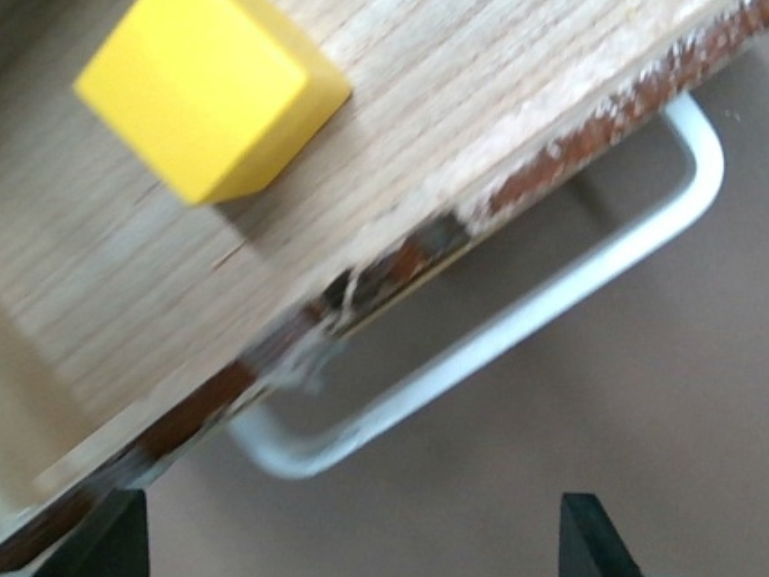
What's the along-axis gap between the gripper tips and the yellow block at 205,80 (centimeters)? 2.9
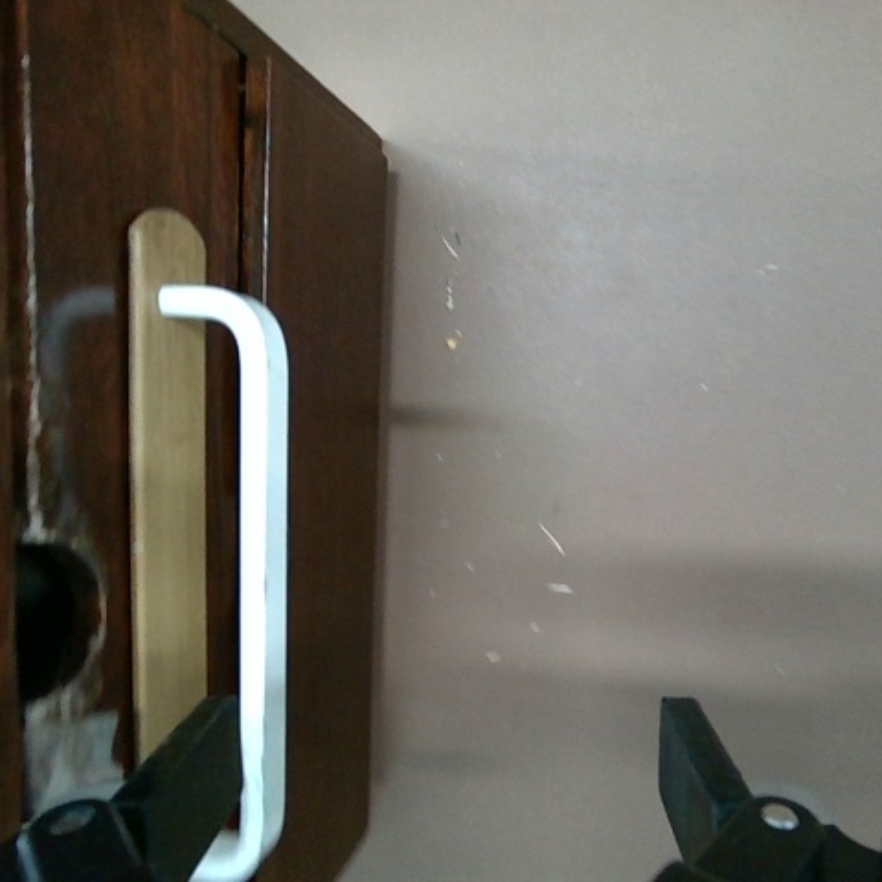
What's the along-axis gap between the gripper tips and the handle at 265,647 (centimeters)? 2.4
